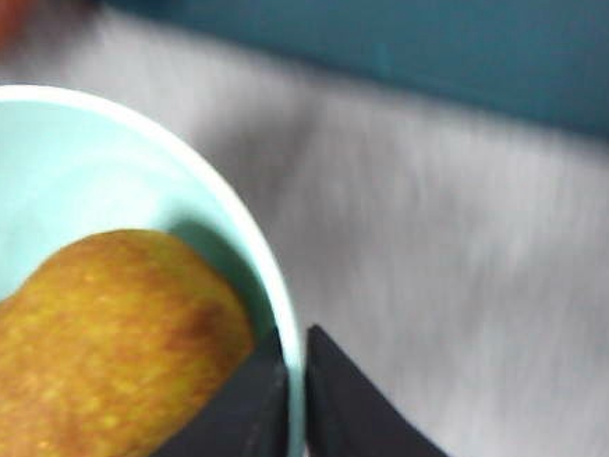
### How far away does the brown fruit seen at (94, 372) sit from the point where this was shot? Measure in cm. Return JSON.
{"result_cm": 12.1}

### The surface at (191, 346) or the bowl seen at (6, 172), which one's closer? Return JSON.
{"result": "surface at (191, 346)"}

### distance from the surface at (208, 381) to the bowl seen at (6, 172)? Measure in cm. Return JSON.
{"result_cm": 7.0}

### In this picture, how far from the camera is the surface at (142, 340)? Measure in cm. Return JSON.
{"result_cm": 12.3}

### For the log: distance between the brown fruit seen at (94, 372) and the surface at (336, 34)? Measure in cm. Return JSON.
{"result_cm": 13.4}

